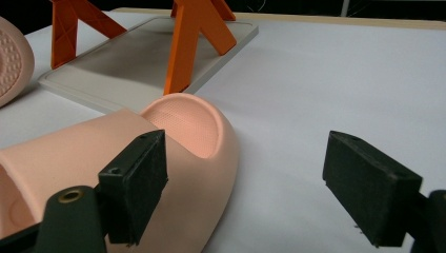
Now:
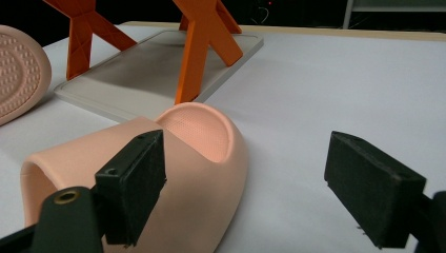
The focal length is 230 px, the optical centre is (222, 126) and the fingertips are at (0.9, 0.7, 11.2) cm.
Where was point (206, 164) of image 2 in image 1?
[193, 161]
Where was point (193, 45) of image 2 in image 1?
[182, 32]
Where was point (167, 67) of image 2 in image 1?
[158, 56]
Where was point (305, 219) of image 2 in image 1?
[298, 214]
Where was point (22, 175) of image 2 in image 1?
out of view
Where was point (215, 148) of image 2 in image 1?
[203, 142]
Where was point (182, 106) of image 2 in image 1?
[170, 98]
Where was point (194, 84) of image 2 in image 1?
[184, 74]
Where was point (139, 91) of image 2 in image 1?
[127, 81]
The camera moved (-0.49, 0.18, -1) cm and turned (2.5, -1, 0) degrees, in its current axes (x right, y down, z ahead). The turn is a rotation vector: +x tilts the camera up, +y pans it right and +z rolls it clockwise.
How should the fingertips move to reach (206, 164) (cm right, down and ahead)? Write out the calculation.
Same point in image 1: (193, 161)
Lens distortion: small
With the camera's turn undone = (193, 161) rotated by (-2.5, 1, 0) degrees = (197, 171)
Shift in x = 197 - 206 = -9 px, too small to triangulate
Depth ≈ 13.9 cm
Right of the camera = (x - centre x) × depth / focal length = (206 - 222) × 13.9 / 230 = -1.0 cm
Down from the camera = (y - centre y) × depth / focal length = (164 - 126) × 13.9 / 230 = 2.3 cm
From the fingertips = (right, down, depth) - fingertips = (-1.0, 2.3, 13.9) - (0.9, 0.7, 11.2) = (-1.9, 1.6, 2.7) cm
Between the fingers? no
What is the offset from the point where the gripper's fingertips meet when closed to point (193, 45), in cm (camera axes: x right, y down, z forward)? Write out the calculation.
Same point in image 1: (182, 32)
Lens distortion: small
With the camera's turn undone = (182, 32) rotated by (-2.5, 1, 0) degrees = (187, 44)
Shift in x = 187 - 193 = -6 px, too small to triangulate
Depth ≈ 23.4 cm
Right of the camera = (x - centre x) × depth / focal length = (193 - 222) × 23.4 / 230 = -3.0 cm
Down from the camera = (y - centre y) × depth / focal length = (45 - 126) × 23.4 / 230 = -8.2 cm
From the fingertips = (right, down, depth) - fingertips = (-3.0, -8.2, 23.4) - (0.9, 0.7, 11.2) = (-3.9, -8.9, 12.2) cm
Between the fingers? no
